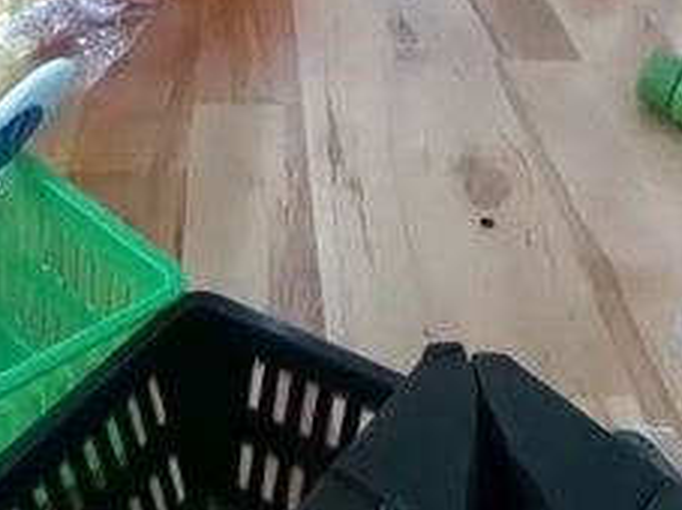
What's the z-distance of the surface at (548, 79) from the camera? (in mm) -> 446 mm
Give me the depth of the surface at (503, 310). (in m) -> 0.316 m
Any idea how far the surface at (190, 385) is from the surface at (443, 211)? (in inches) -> 6.1 in
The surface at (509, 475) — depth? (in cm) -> 8.0 cm
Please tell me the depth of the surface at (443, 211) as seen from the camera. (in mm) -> 358 mm
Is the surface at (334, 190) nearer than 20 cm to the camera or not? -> nope
